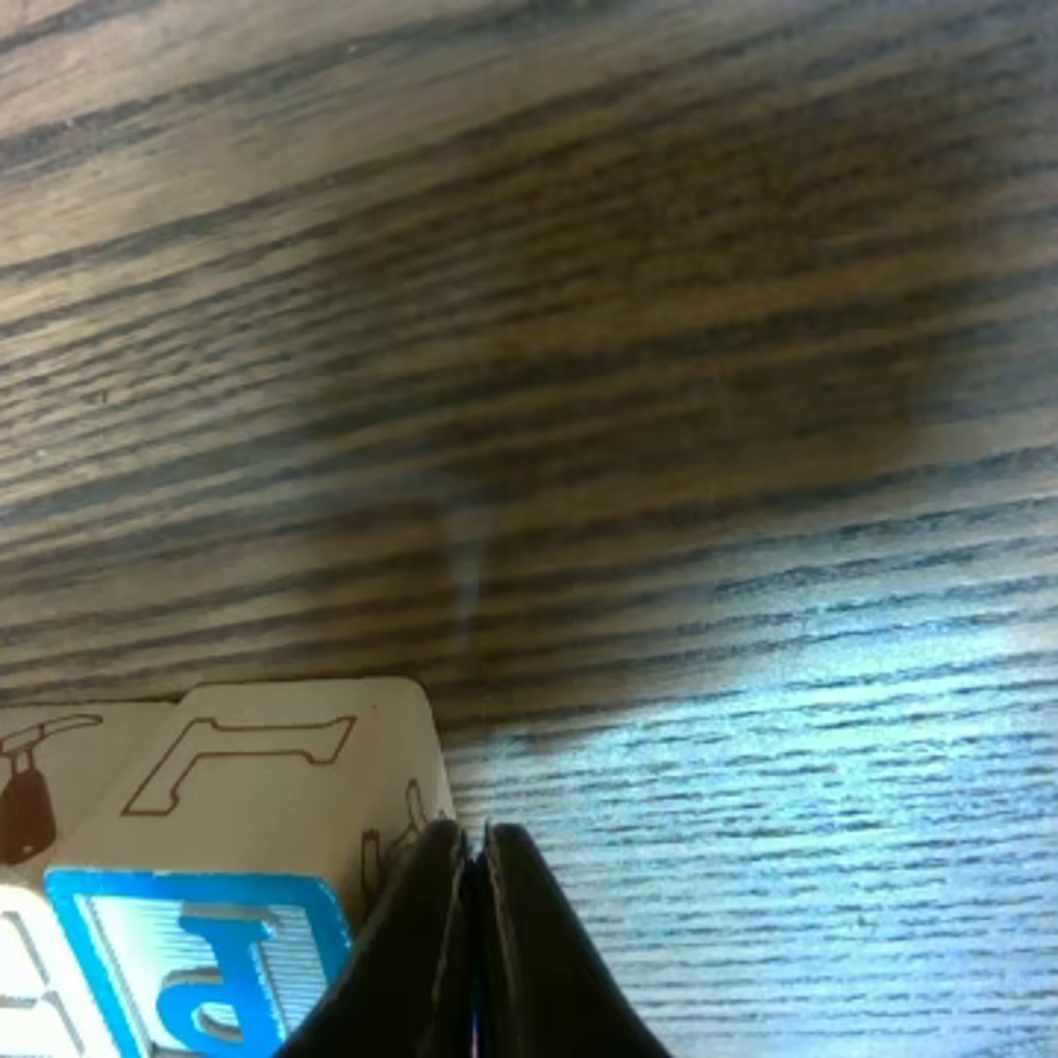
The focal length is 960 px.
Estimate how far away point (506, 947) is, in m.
0.067
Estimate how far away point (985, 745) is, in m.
0.095
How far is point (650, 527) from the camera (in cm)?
9.3
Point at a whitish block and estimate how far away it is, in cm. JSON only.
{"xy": [216, 871], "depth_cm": 8.3}
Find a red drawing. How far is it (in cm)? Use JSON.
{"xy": [216, 739], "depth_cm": 10.2}
